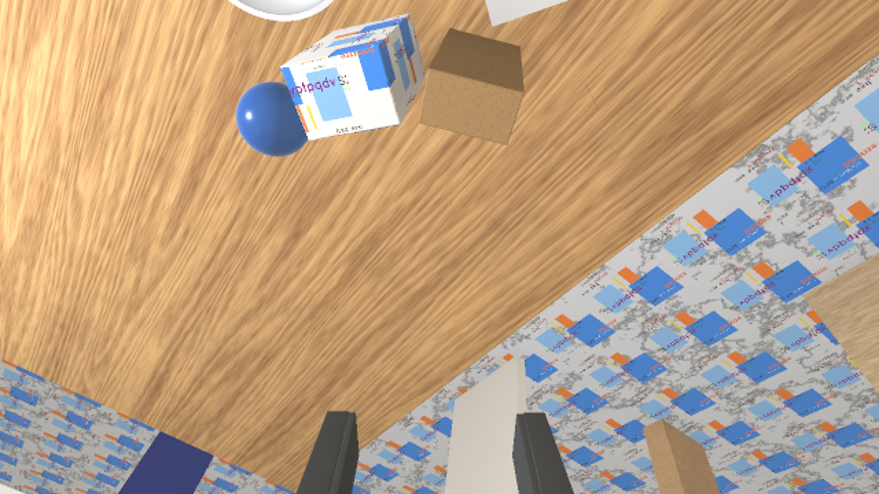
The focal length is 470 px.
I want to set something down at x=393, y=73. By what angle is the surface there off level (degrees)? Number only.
89
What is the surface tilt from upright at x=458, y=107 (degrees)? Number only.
90
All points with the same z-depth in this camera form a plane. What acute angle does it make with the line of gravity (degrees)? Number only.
54
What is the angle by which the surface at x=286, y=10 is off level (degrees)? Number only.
43
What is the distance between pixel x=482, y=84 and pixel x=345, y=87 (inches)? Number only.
3.7
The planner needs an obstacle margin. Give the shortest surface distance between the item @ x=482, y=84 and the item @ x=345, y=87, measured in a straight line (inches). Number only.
0.6
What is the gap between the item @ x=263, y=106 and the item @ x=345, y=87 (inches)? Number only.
1.4
